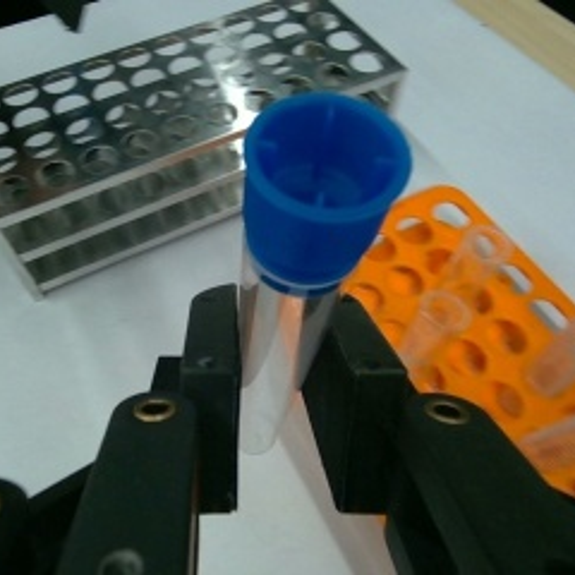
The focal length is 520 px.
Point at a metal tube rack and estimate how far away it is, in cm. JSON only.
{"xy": [99, 142], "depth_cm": 27.3}
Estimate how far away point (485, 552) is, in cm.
4.8
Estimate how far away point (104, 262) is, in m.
0.310
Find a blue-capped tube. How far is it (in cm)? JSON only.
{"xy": [324, 149], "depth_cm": 6.0}
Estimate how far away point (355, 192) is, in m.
0.061
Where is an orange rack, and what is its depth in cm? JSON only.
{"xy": [523, 305], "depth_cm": 23.8}
